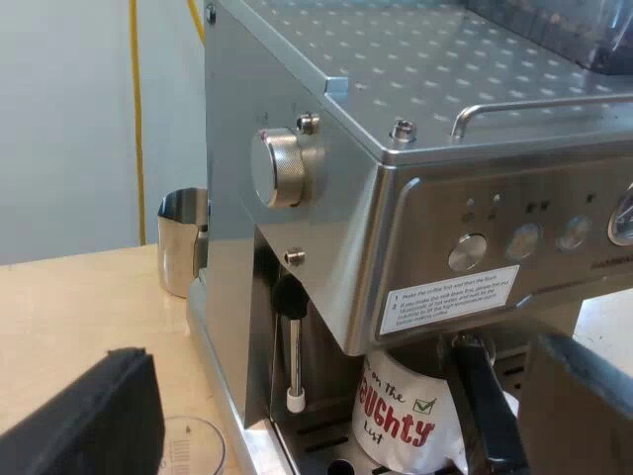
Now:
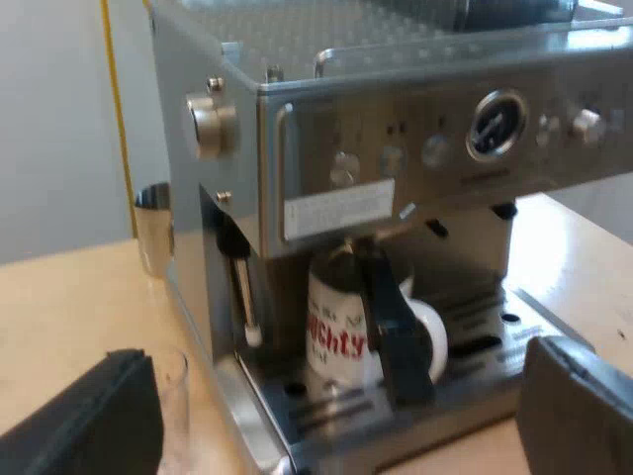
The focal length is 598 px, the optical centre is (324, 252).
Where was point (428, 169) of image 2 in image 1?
[560, 253]
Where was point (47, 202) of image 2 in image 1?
[53, 183]
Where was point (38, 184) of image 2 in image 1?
[44, 164]
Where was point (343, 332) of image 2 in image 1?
[408, 416]
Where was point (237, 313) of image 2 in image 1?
[277, 367]
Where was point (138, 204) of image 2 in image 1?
[161, 212]
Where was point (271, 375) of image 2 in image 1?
[310, 446]
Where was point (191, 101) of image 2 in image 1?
[271, 138]
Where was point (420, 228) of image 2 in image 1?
hidden
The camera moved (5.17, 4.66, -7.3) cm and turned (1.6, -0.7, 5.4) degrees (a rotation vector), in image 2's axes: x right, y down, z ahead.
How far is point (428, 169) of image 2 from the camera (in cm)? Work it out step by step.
In image 1: (560, 253)
Lens distortion: small
With the camera's turn undone = (560, 253) rotated by (-1.6, 0.7, -5.4) degrees = (568, 247)
Parallax in x = 568 - 428 = 140 px
Pixels from centre = 568 - 324 = 244 px
Depth = (focal length × move right - pixels from centre × move ahead) / parallax = (598 × 5.17 - 244 × (-7.3)) / 140 = (3091.66 - (-1781.2)) / 140 = 4872.86 / 140 = 34.8 cm
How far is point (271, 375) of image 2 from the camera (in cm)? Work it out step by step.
In image 1: (310, 446)
Lens distortion: small
With the camera's turn undone = (310, 446) rotated by (-1.6, 0.7, -5.4) degrees = (336, 465)
Parallax in y = 465 - 375 = 90 px
Pixels from centre = 465 - 252 = 213 px
Depth = (focal length × move down - pixels from centre × move ahead) / parallax = (598 × 4.66 - 213 × (-7.3)) / 90 = (2786.68 - (-1554.9)) / 90 = 4341.58 / 90 = 48.2 cm
